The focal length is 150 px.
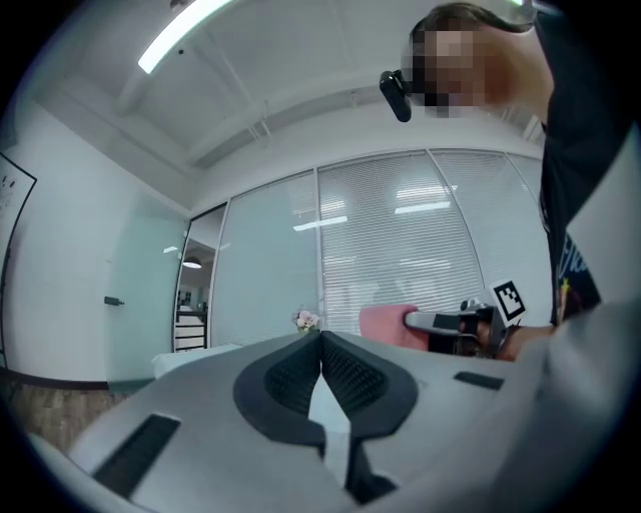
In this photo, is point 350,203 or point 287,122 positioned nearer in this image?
point 350,203

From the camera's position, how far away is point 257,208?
4.618 feet

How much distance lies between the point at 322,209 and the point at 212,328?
147.3cm

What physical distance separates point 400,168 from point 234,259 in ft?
5.521

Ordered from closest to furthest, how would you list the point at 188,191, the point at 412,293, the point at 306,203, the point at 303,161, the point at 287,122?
the point at 412,293, the point at 306,203, the point at 303,161, the point at 287,122, the point at 188,191

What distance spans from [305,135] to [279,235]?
4.446 ft

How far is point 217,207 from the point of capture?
169.4 centimetres

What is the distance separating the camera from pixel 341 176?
1.232 meters

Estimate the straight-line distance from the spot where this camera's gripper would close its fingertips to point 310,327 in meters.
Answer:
0.778

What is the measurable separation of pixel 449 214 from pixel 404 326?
3.711 ft

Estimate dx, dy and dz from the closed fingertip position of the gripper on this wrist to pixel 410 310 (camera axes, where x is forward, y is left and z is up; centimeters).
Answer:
(8.6, -12.4, -2.4)

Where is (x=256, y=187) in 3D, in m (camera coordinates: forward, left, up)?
(1.499, 0.690, 0.763)

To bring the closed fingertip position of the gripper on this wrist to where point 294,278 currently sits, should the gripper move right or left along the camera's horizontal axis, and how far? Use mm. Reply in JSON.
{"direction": "left", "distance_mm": 190}

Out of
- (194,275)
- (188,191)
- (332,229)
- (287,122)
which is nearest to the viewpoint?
(332,229)

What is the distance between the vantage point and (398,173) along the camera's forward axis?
108.0cm

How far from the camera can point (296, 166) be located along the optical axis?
1391mm

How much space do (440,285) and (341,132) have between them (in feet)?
5.767

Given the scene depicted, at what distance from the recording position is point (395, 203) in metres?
1.017

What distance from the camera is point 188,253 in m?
2.150

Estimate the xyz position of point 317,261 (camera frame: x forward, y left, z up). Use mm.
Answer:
(1052, 14, -25)

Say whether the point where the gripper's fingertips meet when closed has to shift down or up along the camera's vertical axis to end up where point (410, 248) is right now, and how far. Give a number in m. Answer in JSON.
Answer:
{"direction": "up", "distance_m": 0.109}

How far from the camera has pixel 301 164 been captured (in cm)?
138.0

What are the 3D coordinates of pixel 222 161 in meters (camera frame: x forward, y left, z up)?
(2.029, 1.630, 1.609)

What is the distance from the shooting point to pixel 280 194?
1.368 meters

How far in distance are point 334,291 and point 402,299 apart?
0.430 metres

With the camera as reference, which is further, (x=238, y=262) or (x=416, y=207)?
(x=238, y=262)

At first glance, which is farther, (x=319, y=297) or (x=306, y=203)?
(x=306, y=203)
